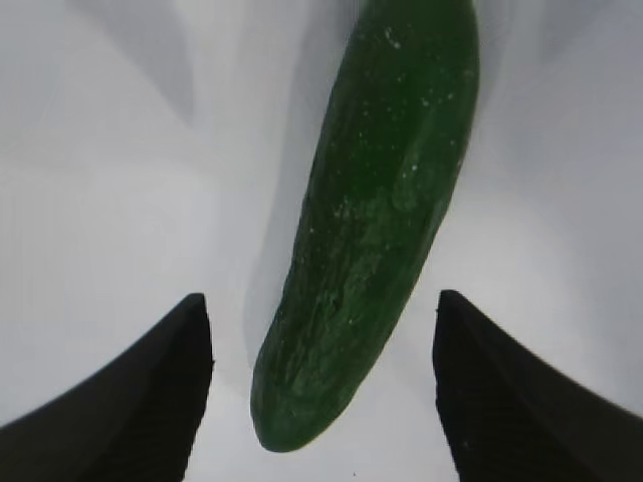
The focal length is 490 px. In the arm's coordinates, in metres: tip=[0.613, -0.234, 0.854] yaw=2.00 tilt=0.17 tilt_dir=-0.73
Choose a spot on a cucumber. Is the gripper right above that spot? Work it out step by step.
Cucumber: at (396, 130)
Spot straight below the gripper: (330, 274)
Offset right in the picture: about 0.016 m
Offset up in the picture: about 0.041 m
Picture right, in the arm's axes = (cos(yaw), sin(yaw)) = (cos(2.00), sin(2.00)) = (-0.416, 0.909)
Picture up, in the arm's axes = (-sin(yaw), cos(yaw)) = (-0.909, -0.416)
Move = offset right * picture right + offset up * picture up = 0.016 * (-0.416, 0.909) + 0.041 * (-0.909, -0.416) = (-0.044, -0.003) m
New position = tip + move = (0.613, -0.234) + (-0.044, -0.003) = (0.569, -0.237) m
Length of the move = sqrt((-0.044)^2 + (-0.003)^2) = 0.044 m
Lined up (within 0.02 m)? 0.044 >= 0.02, so no
